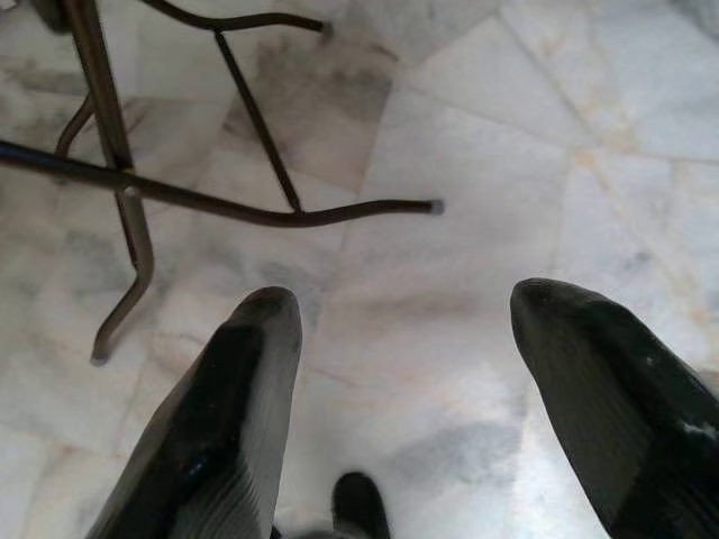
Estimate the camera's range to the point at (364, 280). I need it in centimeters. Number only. 73.3
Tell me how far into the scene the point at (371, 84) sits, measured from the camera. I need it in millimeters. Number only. 863
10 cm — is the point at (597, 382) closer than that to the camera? Yes.
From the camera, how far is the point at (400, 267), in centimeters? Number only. 72.8
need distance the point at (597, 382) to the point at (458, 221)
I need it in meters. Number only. 0.687
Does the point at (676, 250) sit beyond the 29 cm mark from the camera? Yes.
